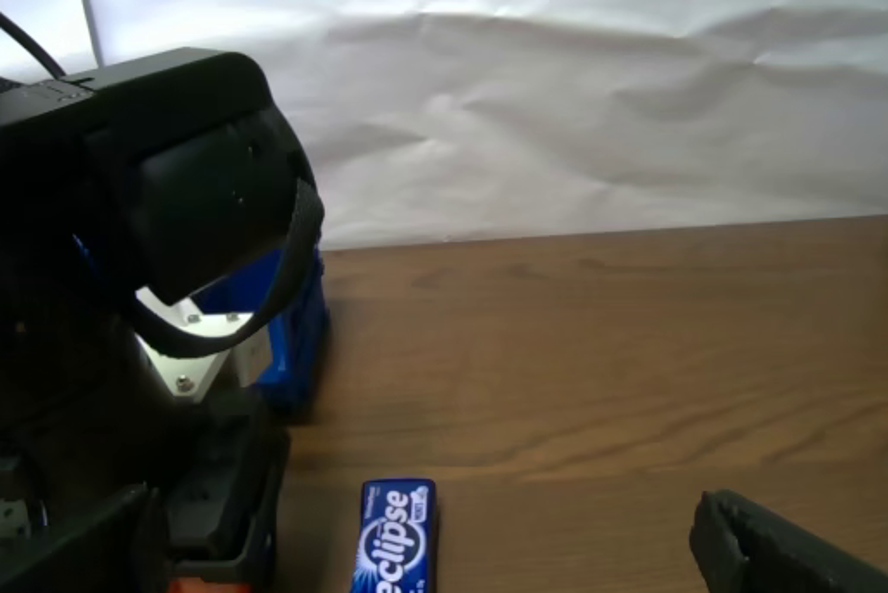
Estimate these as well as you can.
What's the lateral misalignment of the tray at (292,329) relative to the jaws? Estimate: 0.097 metres left.
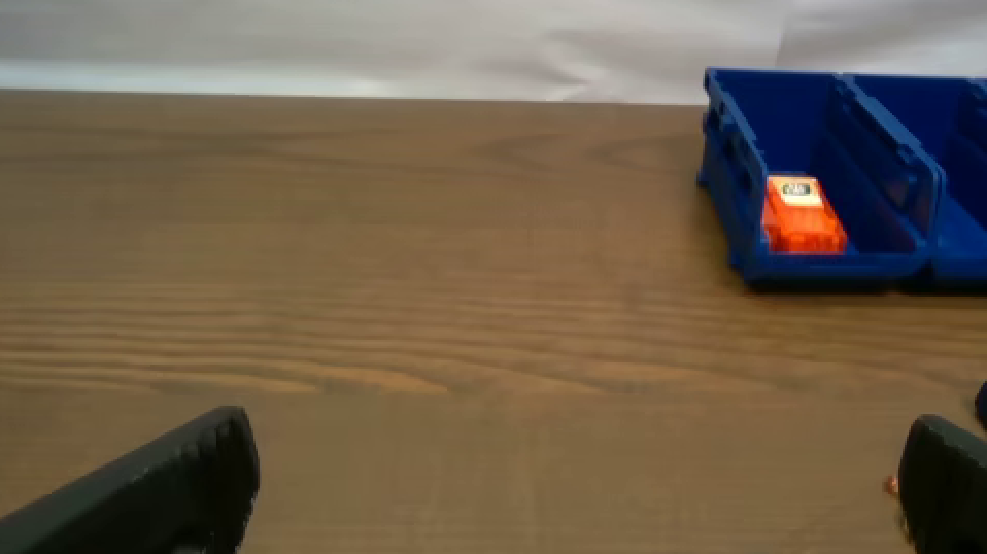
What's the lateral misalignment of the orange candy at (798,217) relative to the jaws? Estimate: 0.121 metres right.
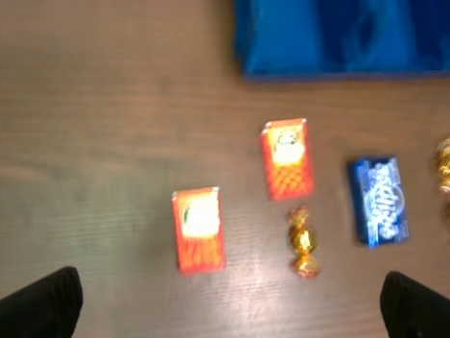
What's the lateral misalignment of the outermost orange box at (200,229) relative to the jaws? Estimate: 0.029 metres left.
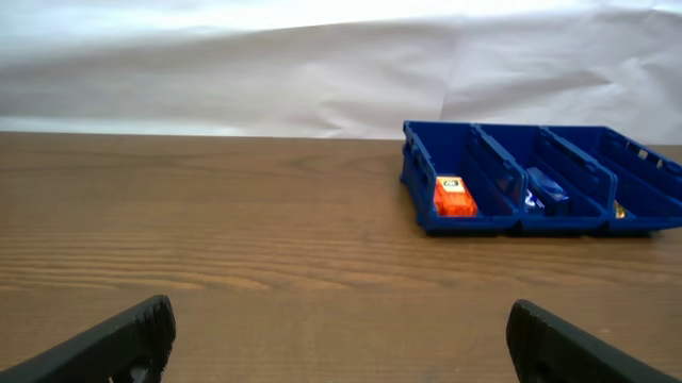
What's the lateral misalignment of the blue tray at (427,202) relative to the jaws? Estimate: 0.087 metres right.
